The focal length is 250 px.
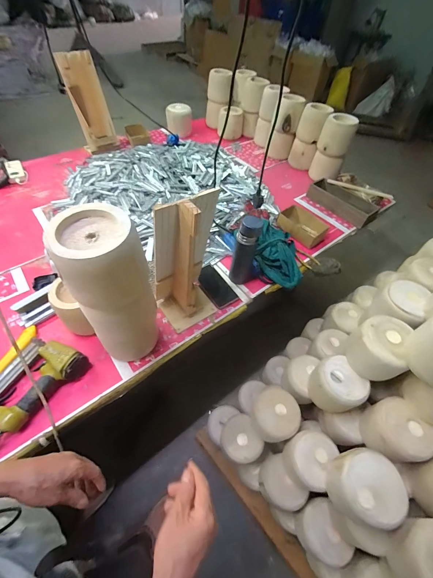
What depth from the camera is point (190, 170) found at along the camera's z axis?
107.4 cm

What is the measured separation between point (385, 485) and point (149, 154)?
1329 millimetres

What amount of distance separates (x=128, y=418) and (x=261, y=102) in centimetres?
173.6

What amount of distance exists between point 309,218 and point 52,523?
1.153 metres

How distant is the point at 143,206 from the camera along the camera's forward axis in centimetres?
94.5

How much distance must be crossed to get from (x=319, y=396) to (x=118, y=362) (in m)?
0.558

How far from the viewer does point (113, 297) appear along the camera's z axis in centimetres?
41.7

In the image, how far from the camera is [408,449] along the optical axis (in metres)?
0.596

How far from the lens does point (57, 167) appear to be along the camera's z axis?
3.957ft

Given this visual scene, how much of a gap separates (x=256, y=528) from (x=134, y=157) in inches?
64.42

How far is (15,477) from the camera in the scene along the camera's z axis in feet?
1.145

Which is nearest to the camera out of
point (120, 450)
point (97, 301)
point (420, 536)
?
point (97, 301)

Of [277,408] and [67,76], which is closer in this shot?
[277,408]

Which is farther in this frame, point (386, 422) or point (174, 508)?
point (386, 422)

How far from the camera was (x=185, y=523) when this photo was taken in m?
0.302

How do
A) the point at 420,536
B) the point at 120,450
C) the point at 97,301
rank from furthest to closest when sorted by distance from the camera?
1. the point at 120,450
2. the point at 420,536
3. the point at 97,301

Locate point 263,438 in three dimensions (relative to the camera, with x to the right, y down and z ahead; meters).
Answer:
(0.146, 0.469, 0.798)

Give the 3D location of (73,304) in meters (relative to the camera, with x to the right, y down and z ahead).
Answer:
(-0.337, 0.037, 0.599)

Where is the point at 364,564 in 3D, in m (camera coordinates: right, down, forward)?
(0.388, 0.720, 0.665)

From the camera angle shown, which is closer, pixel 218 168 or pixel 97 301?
pixel 97 301

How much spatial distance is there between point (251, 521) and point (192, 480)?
1.005 metres

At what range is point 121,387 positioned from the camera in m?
0.627

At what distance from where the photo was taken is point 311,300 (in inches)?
67.48
